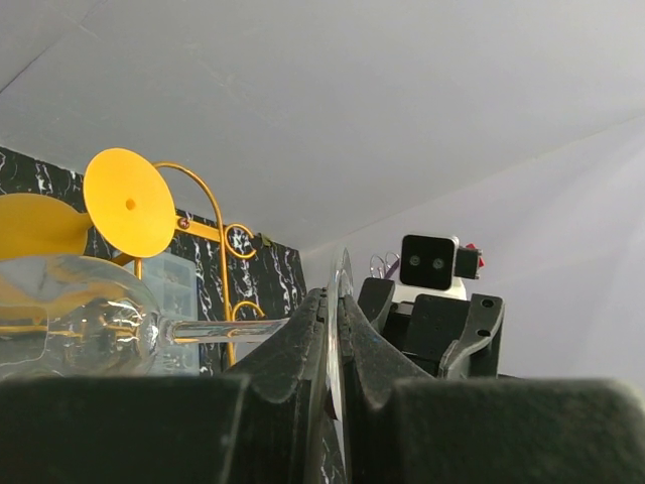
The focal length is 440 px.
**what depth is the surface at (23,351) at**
0.155 m.

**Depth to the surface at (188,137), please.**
0.673 m.

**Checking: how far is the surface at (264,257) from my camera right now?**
1.033 m.

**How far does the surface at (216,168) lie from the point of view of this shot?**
0.763 m.

